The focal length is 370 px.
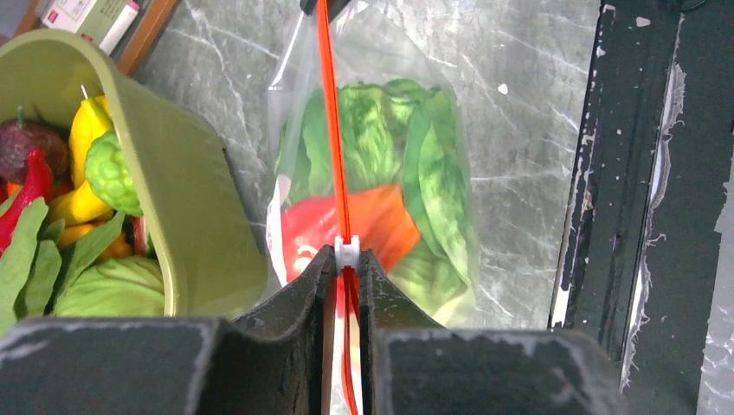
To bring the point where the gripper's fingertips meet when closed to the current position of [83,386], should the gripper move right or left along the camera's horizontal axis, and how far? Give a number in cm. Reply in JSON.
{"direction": "left", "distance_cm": 1.7}

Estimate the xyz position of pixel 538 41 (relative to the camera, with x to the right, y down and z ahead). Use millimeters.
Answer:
(164, -161, 352)

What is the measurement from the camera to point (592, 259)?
331 millimetres

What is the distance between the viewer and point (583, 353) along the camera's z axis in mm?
33

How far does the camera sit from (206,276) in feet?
0.914

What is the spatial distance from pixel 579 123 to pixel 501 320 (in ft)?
0.641

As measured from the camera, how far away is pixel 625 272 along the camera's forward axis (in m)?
0.323

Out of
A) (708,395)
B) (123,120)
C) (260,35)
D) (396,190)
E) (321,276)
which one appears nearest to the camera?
(321,276)

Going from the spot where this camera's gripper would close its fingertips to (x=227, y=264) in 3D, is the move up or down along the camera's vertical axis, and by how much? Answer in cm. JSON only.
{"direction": "down", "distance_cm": 2.8}

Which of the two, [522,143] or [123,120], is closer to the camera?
[123,120]

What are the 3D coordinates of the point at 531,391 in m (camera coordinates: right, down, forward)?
(0.014, 0.015, 0.031)

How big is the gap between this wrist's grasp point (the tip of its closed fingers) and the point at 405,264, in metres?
0.031

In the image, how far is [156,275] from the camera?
1.115 ft

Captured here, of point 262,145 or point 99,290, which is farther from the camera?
point 262,145

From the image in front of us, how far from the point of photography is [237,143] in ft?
1.374

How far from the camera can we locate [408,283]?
169mm

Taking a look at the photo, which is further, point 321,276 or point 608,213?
point 608,213

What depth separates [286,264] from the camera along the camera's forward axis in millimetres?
161

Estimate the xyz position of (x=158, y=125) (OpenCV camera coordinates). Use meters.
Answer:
(-0.163, -0.066, 0.292)

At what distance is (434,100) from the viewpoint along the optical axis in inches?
7.56

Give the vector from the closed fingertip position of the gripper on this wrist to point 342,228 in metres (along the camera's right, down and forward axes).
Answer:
(-0.003, -0.010, -0.004)

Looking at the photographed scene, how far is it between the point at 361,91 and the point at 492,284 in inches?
9.50

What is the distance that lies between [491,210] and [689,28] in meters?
0.228

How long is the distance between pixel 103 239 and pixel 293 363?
0.372 m

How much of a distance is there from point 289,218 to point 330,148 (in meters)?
0.037

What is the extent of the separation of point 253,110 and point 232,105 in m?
0.027

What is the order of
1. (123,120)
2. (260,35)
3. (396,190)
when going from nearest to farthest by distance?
(396,190)
(123,120)
(260,35)
